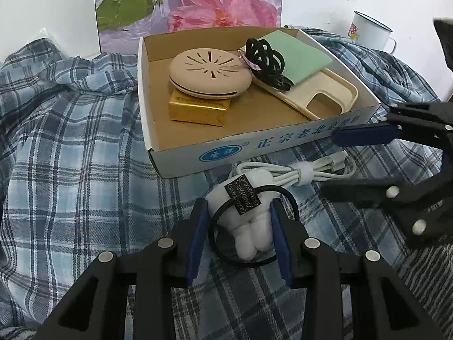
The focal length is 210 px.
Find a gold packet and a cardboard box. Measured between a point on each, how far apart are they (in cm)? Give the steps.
Gold packet: pixel (199, 109), depth: about 17.1 cm
Cardboard box: pixel (266, 146), depth: about 15.7 cm
Offset in the image plane: about 6.3 cm
Depth offset = 17.1 - 15.7 = 1.4 cm
Distance = sqrt(offset in the image plane^2 + depth offset^2) = sqrt(6.3^2 + 1.4^2) = 6.5 cm
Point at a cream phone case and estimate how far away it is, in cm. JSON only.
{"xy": [322, 94], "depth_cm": 21.9}
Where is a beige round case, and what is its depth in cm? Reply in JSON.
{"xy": [210, 72], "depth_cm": 17.8}
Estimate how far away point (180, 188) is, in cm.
14.9
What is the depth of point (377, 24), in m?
0.31
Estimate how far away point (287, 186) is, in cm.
15.0
